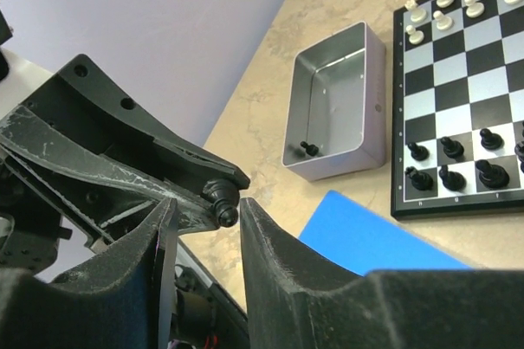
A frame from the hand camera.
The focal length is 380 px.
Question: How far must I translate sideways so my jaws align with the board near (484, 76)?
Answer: 26.8 cm right

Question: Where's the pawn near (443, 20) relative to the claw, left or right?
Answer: Right

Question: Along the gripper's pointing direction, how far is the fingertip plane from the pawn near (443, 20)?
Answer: About 30.8 cm

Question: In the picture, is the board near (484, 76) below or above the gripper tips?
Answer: Above

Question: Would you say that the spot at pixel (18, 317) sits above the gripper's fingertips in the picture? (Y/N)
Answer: N

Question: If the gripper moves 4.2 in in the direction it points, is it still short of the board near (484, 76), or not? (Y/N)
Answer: Y

